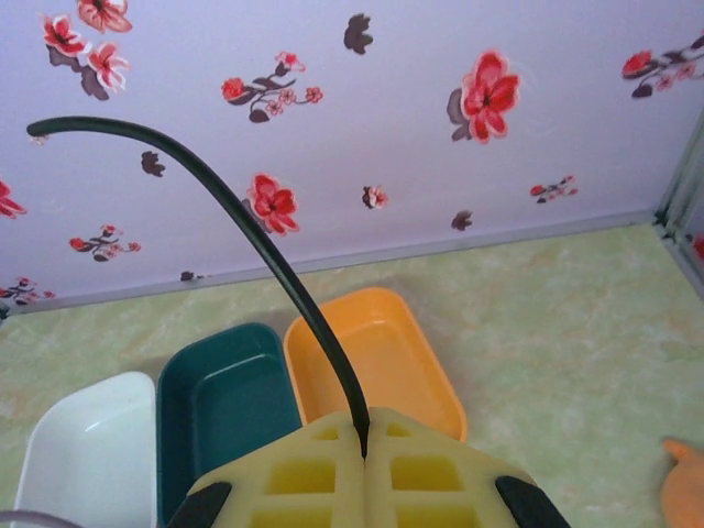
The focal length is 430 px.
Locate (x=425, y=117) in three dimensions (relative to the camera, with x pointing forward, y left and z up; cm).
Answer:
(54.6, -9.0, 18.9)

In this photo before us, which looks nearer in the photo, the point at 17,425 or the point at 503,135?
the point at 503,135

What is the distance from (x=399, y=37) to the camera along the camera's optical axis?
1.561 feet

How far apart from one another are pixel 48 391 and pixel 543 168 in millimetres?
809

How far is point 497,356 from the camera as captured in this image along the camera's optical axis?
0.537 metres

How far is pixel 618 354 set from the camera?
0.508 meters

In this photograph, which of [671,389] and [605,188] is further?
[605,188]

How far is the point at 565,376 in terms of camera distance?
0.504m

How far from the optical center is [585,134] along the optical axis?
1.850 feet

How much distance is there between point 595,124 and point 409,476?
61.0cm

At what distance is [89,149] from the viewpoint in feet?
1.894

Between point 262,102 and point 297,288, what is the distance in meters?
0.500

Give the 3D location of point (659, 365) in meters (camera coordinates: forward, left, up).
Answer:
(0.489, -0.352, -0.117)

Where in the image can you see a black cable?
(262, 237)

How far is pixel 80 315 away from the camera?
2.449 ft

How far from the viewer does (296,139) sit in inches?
22.39

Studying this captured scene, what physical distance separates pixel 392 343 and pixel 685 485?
329mm

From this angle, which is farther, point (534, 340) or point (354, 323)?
point (354, 323)
